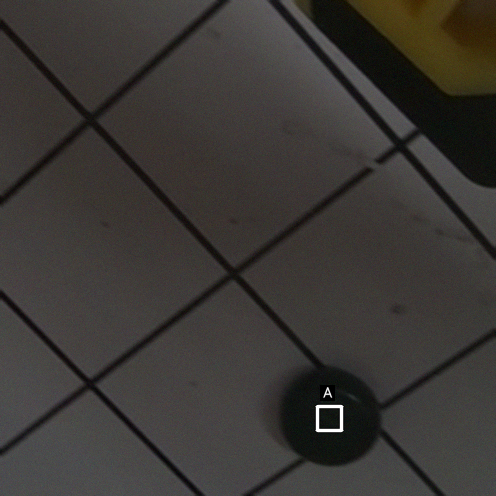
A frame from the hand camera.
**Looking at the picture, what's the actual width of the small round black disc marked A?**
4.8 cm wide.

